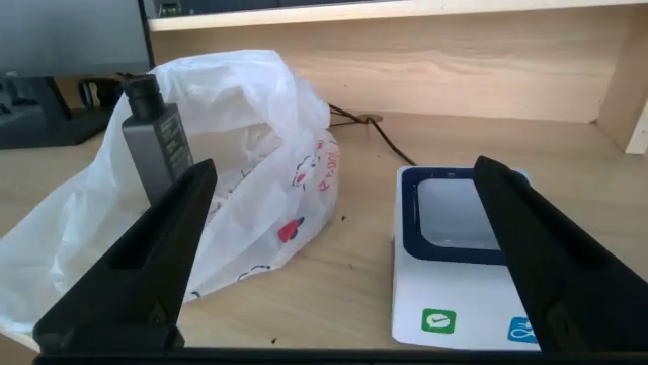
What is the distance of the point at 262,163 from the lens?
0.961 feet

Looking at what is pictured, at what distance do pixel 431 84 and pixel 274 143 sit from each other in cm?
28.2

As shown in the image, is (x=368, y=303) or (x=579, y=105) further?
(x=579, y=105)

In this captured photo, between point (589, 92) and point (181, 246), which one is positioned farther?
point (589, 92)

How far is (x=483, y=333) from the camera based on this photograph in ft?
0.632

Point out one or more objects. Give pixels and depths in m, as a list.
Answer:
- white-and-blue barcode scanner (461, 252): 0.195 m
- white plastic shopping bag (294, 193): 0.298 m
- black cap (144, 95): 0.335 m

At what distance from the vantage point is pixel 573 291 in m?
0.073

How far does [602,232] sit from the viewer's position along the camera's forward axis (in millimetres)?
286

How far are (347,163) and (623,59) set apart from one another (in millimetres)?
376

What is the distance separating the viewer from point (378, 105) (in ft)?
1.972

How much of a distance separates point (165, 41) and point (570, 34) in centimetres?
71.2

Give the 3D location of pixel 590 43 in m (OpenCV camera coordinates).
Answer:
(0.356, -0.186, 0.443)

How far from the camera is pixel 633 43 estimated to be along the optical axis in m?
0.410

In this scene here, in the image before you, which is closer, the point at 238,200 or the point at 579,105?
the point at 238,200

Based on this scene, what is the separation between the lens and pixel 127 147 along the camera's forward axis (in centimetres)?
36.0

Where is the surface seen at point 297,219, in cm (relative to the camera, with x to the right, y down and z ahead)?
(-2.3, 3.2, 29.5)

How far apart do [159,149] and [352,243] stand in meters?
0.218

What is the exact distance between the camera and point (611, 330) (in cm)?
6.4
